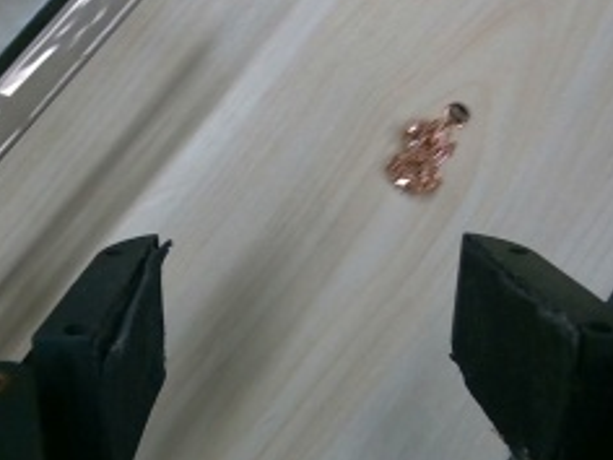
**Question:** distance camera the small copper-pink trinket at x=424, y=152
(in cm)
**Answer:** 16.1cm.

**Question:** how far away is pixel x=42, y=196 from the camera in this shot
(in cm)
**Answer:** 14.4cm.

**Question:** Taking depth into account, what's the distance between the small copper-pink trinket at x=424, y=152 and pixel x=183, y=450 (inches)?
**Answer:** 4.1in.

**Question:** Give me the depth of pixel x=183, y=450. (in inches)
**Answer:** 5.6in.

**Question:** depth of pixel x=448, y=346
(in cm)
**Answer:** 15.6cm.

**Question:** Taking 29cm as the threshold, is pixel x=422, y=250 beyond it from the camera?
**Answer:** No.

